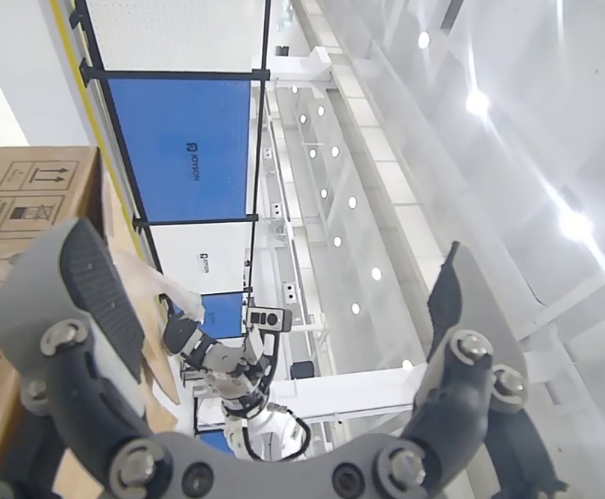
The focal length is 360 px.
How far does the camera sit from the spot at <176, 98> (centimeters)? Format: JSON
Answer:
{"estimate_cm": 226.3}
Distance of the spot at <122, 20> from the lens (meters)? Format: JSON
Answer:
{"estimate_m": 1.835}
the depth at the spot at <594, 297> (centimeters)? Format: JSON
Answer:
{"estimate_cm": 479.5}
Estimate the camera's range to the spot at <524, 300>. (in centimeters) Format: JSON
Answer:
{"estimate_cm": 560.5}
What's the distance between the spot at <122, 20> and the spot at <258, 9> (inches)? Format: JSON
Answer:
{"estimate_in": 30.5}
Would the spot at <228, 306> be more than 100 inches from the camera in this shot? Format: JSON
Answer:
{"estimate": true}
